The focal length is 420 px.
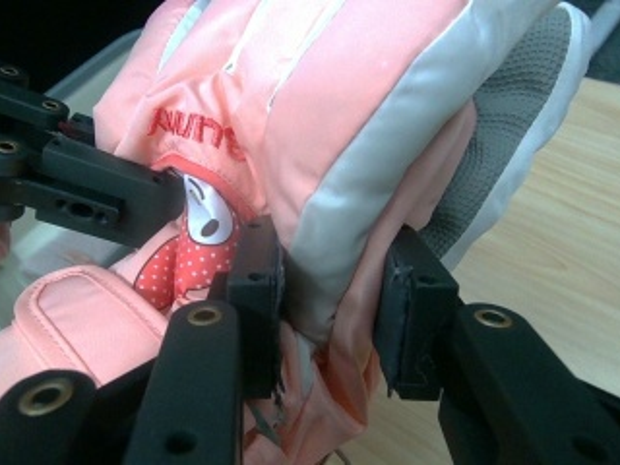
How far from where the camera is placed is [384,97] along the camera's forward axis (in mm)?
68

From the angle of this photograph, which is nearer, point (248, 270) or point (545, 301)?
point (248, 270)

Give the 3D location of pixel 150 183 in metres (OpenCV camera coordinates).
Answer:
(-0.035, -0.011, 0.091)

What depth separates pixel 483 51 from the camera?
0.219ft

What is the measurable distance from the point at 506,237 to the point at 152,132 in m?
0.272

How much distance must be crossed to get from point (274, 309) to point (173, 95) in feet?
0.182

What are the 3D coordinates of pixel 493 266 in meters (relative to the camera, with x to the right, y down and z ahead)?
(0.123, 0.023, 0.293)

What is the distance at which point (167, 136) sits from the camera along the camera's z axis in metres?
0.098

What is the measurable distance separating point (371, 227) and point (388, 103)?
2.5 centimetres

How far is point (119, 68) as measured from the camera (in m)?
0.378

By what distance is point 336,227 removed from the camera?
0.259 ft

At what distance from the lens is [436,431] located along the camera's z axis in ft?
0.793

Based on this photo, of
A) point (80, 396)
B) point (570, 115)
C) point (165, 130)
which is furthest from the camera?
point (570, 115)

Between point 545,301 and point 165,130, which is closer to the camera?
point 165,130

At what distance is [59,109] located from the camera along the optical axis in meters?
0.131

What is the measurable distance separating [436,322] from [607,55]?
4.912 feet

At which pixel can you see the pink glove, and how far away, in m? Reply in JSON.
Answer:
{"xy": [299, 126], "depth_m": 0.077}

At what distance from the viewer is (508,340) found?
0.066 m
